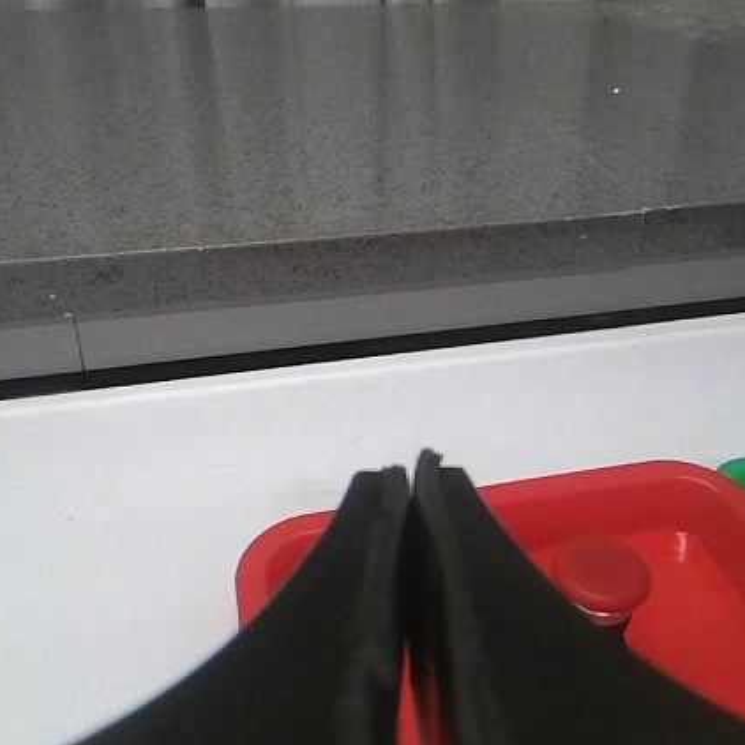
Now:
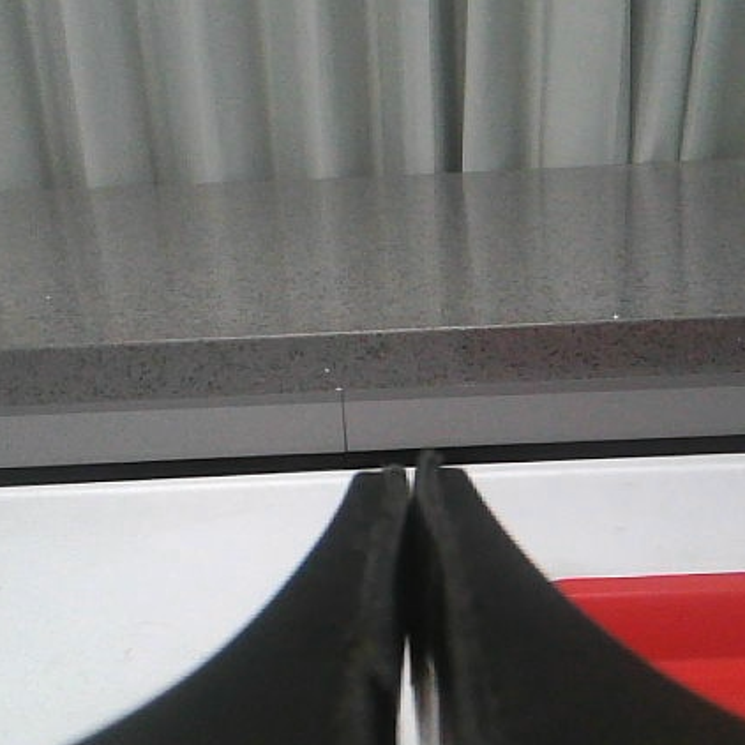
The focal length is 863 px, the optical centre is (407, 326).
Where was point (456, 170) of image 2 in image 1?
[198, 4]
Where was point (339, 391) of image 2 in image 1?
[69, 315]
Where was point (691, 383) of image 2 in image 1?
[424, 289]
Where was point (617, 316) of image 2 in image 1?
[355, 230]
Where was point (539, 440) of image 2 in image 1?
[284, 346]
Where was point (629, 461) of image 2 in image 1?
[369, 362]
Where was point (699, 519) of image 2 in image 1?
[428, 422]
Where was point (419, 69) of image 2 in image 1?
out of view
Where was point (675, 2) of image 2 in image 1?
out of view
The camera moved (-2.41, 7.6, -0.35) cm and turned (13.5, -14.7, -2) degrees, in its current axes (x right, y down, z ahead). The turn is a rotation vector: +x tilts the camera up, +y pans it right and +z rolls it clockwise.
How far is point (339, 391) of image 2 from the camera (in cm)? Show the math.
In image 1: (69, 315)
Lens distortion: small
Corrected for the turn = (69, 315) rotated by (-13.5, 14.7, 2) degrees = (299, 509)
Disparity in y = 509 - 391 = 118 px
Pixels from centre = 509 - 326 = 183 px
Depth = (focal length * move down - pixels from centre * move ahead) / disparity = (863 * 7.6 - 183 * (-0.35)) / 118 = (6558.8 - (-64.05)) / 118 = 6622.85 / 118 = 56.1 cm
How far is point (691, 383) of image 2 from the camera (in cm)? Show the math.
In image 1: (424, 289)
Lens distortion: small
Corrected for the turn = (424, 289) rotated by (-13.5, 14.7, 2) degrees = (653, 503)
Disparity in y = 503 - 383 = 120 px
Pixels from centre = 503 - 326 = 177 px
Depth = (focal length * move down - pixels from centre * move ahead) / disparity = (863 * 7.6 - 177 * (-0.35)) / 120 = (6558.8 - (-61.95)) / 120 = 6620.75 / 120 = 55.2 cm
